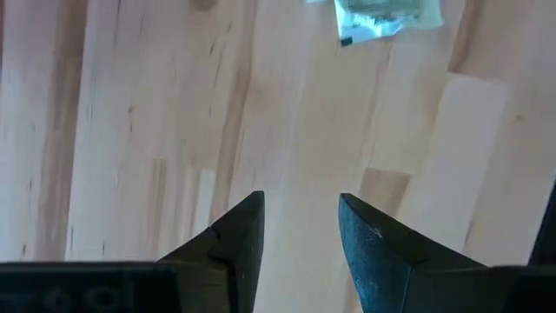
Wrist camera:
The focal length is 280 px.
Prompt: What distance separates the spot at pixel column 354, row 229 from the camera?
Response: 8.9cm

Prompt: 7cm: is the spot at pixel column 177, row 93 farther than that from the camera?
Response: yep

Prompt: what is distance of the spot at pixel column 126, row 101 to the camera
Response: 16.9cm

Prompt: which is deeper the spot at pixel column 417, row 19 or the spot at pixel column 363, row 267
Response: the spot at pixel column 417, row 19

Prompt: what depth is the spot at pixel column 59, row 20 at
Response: 16.1cm

